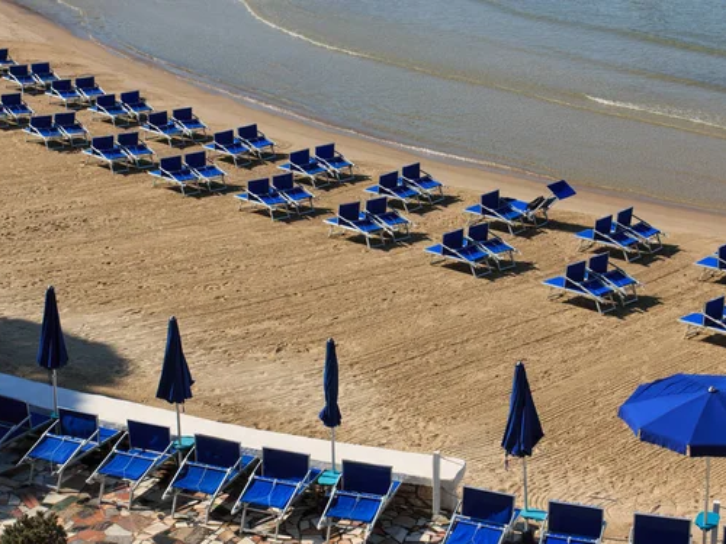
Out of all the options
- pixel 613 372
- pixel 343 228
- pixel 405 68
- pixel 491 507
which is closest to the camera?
pixel 491 507

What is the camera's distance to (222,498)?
11669 millimetres

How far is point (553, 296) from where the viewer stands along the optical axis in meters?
17.8

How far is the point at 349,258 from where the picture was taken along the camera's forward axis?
19.0 metres

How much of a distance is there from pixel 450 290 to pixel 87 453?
23.6ft

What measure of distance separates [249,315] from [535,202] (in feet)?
20.4

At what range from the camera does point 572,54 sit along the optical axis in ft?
124

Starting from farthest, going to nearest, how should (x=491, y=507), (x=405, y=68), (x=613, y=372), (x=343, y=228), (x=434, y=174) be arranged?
(x=405, y=68)
(x=434, y=174)
(x=343, y=228)
(x=613, y=372)
(x=491, y=507)

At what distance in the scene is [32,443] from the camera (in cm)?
1250

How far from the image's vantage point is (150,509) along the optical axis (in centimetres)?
1150

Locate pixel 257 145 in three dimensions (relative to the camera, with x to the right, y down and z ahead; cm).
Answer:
(-201, -241, 2396)

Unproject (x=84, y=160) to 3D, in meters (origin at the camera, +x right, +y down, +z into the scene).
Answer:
(-5.18, -2.08, 23.42)

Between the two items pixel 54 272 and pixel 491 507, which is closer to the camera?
pixel 491 507

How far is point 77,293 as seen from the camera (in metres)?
17.3

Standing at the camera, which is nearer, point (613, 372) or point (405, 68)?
point (613, 372)

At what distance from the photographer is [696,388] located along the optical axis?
1089 centimetres

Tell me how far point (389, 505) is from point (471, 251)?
25.4 ft

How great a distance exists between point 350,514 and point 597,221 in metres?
9.57

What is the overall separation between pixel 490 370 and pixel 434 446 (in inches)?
85.6

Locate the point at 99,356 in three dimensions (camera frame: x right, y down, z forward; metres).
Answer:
(-3.23, 1.03, 15.41)

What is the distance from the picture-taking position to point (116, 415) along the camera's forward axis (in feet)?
41.2

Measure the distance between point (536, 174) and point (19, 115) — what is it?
10.5 meters

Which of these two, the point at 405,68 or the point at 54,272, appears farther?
the point at 405,68
